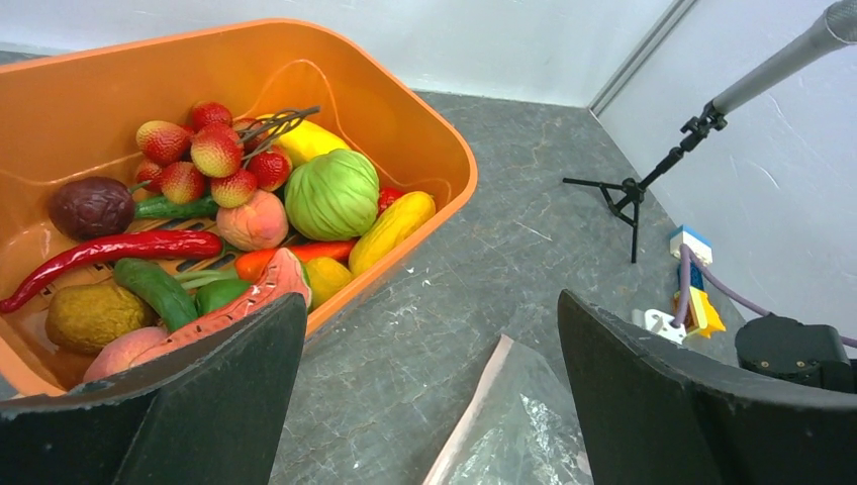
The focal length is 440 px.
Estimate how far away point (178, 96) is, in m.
0.41
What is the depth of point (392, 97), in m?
0.47
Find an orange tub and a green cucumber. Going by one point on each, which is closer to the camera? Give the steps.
Orange tub: at (266, 66), depth ≈ 46.7 cm
Green cucumber: at (140, 277), depth ≈ 34.2 cm
Comparison: 34.2 < 46.7
Closer: green cucumber
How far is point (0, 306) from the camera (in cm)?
32.6
